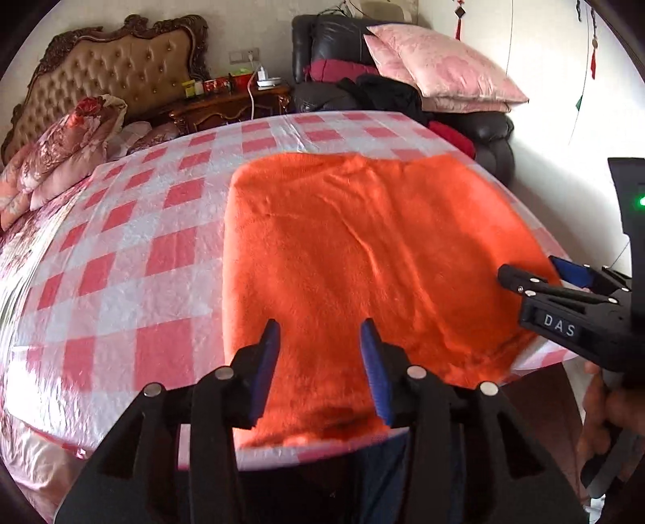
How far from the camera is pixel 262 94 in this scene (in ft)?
2.911

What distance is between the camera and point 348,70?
79.8 cm

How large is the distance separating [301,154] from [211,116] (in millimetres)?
962

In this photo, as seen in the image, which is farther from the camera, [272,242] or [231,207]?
[231,207]

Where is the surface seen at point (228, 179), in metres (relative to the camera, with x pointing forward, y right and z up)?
(0.297, -0.121, 0.113)

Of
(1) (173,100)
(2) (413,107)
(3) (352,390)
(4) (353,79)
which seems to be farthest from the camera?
(1) (173,100)

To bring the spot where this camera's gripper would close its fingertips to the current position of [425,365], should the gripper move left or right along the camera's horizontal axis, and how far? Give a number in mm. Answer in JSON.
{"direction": "right", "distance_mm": 56}

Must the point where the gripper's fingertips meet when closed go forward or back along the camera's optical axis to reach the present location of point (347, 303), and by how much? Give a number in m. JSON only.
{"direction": "forward", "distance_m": 0.024}

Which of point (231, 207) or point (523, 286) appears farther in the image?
point (231, 207)

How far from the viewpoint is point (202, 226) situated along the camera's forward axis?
23.9 centimetres

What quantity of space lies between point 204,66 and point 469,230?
1.553m

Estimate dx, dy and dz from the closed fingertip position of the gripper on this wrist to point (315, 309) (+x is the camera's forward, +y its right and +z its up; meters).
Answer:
(0.020, -0.004, 0.009)

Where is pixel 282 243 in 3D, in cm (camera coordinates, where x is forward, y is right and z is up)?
(18.2, -2.9, 1.7)

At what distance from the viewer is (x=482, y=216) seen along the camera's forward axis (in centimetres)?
19.9

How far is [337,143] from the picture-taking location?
0.367m

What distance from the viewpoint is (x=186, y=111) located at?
0.820 metres

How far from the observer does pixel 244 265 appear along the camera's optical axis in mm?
173

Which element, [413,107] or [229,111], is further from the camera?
[229,111]

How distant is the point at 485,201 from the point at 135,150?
49.69 inches

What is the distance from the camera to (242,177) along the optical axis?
23.2cm

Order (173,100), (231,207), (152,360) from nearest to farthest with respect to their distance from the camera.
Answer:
(152,360) → (231,207) → (173,100)

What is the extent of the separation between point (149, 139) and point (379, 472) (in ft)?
4.617

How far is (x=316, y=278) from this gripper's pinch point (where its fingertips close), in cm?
4.4

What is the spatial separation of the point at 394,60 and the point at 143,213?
101.9cm

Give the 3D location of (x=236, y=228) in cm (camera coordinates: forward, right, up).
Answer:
(19.5, -6.9, 3.1)

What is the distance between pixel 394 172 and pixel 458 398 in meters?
0.220

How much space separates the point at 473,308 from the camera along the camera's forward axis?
0.145 metres
